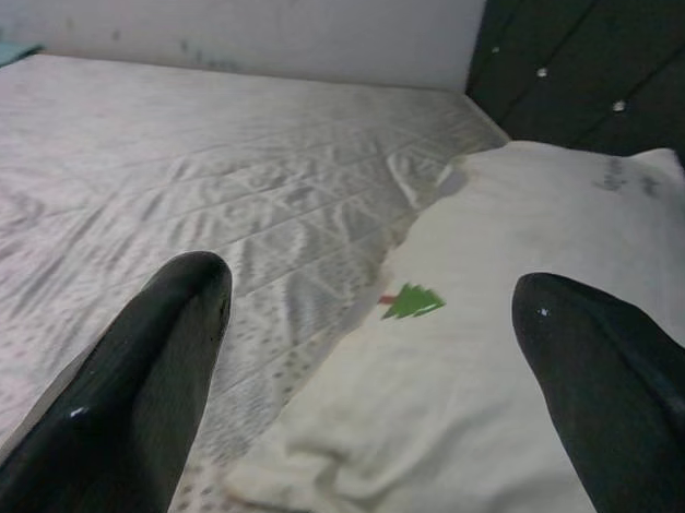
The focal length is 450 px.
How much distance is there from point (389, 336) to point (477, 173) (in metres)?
0.283

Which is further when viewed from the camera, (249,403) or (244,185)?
(244,185)

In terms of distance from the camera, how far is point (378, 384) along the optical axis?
306mm

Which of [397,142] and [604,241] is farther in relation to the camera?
[397,142]

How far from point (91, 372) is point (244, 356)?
389 millimetres

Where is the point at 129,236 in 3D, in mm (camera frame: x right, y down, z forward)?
(-277, -26, 579)

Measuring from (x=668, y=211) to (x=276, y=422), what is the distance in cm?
42.4

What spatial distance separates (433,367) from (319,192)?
481 mm

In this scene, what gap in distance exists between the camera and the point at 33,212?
1.980 ft

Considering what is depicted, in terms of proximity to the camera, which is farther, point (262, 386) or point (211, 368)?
point (262, 386)

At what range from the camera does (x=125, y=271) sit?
20.51 inches

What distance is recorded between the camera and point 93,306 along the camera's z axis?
1.539 feet

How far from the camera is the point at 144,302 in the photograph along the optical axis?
0.247 ft

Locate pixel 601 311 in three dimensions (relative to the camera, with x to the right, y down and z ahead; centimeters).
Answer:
(4.5, 1.0, 7.7)

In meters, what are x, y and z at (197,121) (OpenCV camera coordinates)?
(-0.305, -0.283, 0.933)

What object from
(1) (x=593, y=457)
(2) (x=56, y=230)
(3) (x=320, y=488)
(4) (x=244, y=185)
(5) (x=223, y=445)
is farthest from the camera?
(4) (x=244, y=185)

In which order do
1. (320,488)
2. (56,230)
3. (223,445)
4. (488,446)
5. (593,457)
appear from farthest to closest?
(56,230) > (223,445) > (320,488) > (488,446) > (593,457)

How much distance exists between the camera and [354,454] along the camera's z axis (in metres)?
0.300

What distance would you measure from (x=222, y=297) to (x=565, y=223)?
36.6 cm

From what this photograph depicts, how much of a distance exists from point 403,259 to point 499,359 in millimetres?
151

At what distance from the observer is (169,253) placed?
1.826 ft

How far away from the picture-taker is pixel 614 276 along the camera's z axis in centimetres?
33.1

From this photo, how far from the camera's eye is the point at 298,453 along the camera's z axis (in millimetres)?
331
